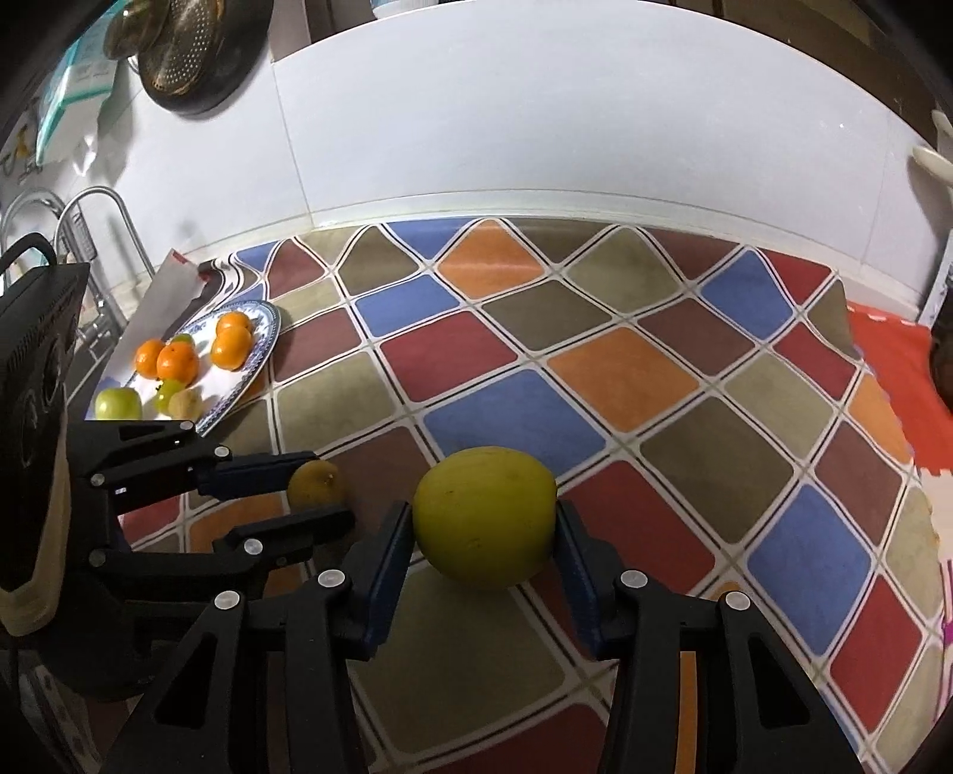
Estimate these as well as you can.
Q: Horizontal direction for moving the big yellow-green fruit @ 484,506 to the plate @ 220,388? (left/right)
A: left
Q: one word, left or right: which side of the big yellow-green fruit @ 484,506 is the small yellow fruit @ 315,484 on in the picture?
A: left
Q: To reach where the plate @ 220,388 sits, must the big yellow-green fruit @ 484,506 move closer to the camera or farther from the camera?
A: farther
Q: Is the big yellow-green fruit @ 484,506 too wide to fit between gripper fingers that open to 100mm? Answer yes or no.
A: no
